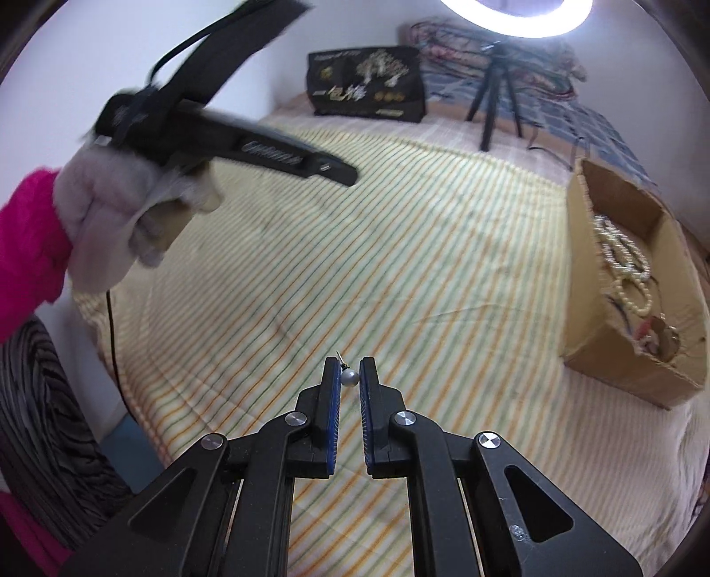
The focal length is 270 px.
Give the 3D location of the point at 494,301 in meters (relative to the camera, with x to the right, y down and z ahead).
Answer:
(0.115, 0.005, 0.196)

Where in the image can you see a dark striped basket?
[39, 420]

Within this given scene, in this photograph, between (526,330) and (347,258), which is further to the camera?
(347,258)

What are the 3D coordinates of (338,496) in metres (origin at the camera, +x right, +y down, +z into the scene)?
(-0.007, 0.123, 0.134)

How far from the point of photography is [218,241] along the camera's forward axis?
0.28 meters

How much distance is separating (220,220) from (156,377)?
0.20 meters

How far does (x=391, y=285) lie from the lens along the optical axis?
21.7 centimetres

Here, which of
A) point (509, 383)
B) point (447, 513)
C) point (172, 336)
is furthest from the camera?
point (172, 336)

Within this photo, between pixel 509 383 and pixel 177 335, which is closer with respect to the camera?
pixel 509 383

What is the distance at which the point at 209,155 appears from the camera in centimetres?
9.9

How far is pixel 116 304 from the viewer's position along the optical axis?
9.68 inches

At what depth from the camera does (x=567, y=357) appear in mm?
153

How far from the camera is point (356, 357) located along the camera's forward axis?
0.19 m

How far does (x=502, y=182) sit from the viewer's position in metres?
0.28

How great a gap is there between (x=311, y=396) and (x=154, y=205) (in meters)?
0.13

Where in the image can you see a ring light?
(515, 13)

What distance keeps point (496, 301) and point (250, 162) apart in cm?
19.6

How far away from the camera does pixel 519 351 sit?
17.0cm

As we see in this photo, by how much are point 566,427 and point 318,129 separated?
1.733 ft
